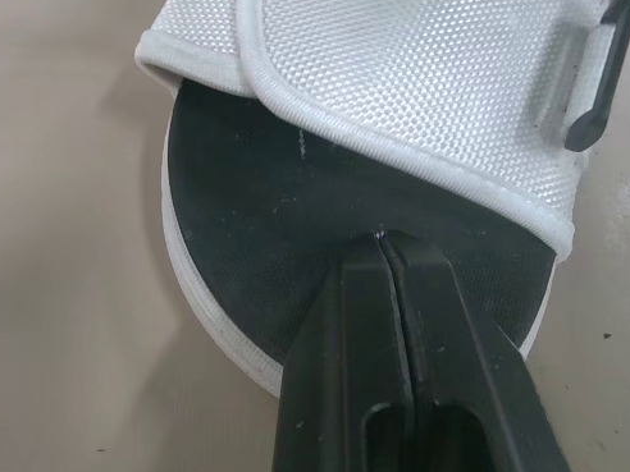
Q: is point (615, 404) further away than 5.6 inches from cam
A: no
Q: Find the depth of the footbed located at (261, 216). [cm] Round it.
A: 10 centimeters
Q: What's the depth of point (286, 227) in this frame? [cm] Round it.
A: 10 centimeters
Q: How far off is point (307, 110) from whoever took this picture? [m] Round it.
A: 0.10 meters
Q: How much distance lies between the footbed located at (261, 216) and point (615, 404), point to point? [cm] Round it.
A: 9 centimeters
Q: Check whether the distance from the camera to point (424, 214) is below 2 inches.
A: no
